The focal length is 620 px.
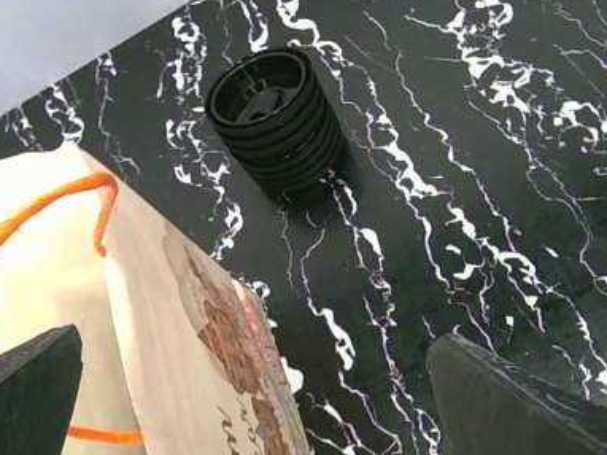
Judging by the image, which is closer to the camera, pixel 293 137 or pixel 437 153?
pixel 293 137

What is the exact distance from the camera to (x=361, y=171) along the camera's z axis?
53.2 centimetres

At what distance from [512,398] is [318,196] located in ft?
1.43

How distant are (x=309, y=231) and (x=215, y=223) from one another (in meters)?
0.09

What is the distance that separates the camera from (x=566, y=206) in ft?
1.55

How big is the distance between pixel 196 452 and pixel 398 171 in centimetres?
33.2

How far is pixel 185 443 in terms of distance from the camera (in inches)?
9.48

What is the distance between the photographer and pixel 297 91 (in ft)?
1.50

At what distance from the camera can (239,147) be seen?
0.48 meters

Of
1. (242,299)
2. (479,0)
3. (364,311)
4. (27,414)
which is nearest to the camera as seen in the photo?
(27,414)

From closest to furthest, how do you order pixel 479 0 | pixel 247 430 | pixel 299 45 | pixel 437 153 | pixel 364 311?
pixel 247 430
pixel 364 311
pixel 437 153
pixel 479 0
pixel 299 45

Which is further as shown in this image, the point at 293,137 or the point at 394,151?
the point at 394,151

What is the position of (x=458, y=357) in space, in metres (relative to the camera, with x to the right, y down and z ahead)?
(0.032, 0.027, 0.129)

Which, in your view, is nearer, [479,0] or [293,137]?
[293,137]

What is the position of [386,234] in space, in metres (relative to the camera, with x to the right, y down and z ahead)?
(0.066, 0.006, 0.504)

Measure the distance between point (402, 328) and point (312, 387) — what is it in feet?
0.27

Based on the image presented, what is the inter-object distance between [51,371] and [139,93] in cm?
55.2

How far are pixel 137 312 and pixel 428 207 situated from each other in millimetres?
310

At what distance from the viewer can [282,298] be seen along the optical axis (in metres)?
0.51

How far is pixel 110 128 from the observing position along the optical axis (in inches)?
24.85

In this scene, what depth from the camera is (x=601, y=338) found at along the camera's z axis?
433 millimetres

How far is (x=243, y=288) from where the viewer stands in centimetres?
47.6

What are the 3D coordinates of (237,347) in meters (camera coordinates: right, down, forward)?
(-0.040, 0.072, 0.367)
